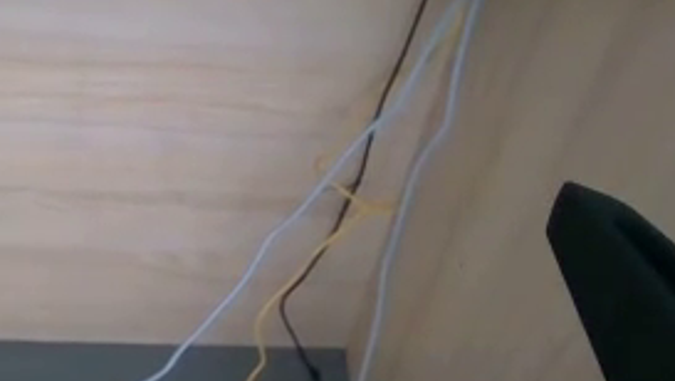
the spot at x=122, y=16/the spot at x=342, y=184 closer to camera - The spot at x=122, y=16.
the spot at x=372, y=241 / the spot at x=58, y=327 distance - 474 mm.
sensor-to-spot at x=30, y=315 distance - 1113 mm.
